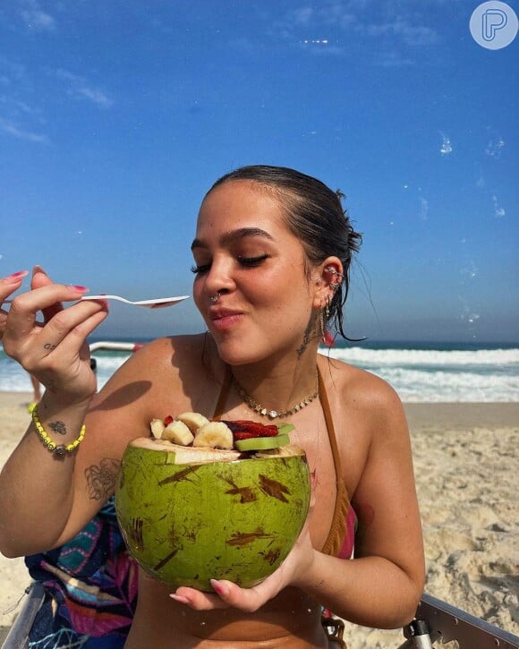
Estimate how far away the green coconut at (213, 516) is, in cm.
42.7
